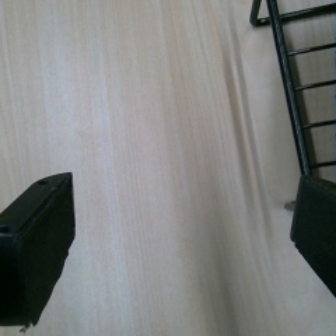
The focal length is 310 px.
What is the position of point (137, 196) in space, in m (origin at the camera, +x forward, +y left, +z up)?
(0.176, 0.018, -0.017)

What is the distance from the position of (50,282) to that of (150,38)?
154 mm

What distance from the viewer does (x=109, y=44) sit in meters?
0.188

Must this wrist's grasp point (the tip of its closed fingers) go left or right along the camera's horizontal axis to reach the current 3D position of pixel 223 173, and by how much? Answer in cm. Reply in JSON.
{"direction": "right", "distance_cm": 2.7}

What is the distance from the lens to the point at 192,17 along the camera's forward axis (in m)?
0.184

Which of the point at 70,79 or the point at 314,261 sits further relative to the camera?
the point at 70,79

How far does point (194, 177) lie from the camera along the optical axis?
173 millimetres

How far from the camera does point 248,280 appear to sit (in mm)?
164

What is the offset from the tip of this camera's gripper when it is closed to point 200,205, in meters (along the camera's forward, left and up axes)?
(0.058, -0.015, -0.014)

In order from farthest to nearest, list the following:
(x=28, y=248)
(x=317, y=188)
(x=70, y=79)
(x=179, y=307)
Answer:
(x=70, y=79)
(x=179, y=307)
(x=317, y=188)
(x=28, y=248)

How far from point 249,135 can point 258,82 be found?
31 millimetres

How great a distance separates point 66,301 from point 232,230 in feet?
0.342

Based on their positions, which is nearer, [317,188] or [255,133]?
[317,188]

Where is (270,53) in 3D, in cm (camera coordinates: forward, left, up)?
(17.6, -5.8, 6.5)

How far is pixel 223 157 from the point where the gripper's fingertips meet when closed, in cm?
6.7

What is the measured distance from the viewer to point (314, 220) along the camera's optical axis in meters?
0.089

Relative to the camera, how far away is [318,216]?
0.088 m

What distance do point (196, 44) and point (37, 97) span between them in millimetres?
105

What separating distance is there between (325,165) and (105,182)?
0.399ft

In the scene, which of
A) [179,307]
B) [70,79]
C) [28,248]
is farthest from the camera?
[70,79]

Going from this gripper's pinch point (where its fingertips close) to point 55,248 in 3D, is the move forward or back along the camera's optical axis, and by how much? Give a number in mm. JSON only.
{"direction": "back", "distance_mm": 31}

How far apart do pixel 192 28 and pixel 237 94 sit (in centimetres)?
4.9

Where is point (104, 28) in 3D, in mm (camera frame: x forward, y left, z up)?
(190, 40, 88)

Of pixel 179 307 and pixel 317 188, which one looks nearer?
pixel 317 188

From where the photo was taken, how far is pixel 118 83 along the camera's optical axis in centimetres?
18.5

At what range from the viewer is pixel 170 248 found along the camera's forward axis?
171 millimetres

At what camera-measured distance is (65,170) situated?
0.183 meters
